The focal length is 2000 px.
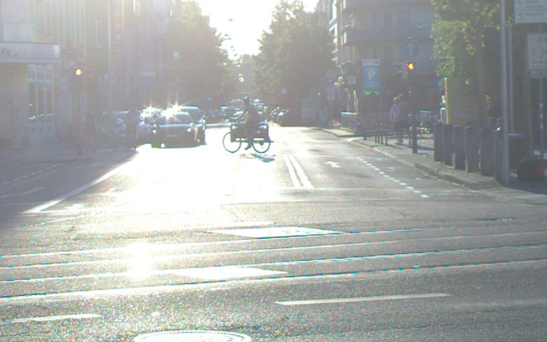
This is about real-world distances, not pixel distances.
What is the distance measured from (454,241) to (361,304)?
6.40m

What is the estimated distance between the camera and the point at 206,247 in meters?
21.5

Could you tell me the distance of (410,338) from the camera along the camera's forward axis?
13122 mm

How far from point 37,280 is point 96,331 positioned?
4285 mm

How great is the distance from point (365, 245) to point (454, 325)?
23.8ft

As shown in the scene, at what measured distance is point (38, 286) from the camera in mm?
17257

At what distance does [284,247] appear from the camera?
21311 mm

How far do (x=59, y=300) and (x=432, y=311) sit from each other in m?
3.05

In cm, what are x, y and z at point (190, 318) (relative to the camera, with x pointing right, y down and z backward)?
(-60, 105, -1431)

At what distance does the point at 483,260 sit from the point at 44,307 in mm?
5449

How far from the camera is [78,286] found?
17.2m

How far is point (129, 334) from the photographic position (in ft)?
44.8

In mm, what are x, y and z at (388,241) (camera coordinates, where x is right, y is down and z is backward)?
(1243, 757, -21781)

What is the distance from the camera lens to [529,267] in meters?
18.1

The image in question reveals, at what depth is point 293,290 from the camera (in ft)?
52.9

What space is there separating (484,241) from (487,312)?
6791 millimetres

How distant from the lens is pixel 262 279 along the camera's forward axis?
58.1 feet

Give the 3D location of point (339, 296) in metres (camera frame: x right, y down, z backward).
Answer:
(0.51, 0.98, -15.76)
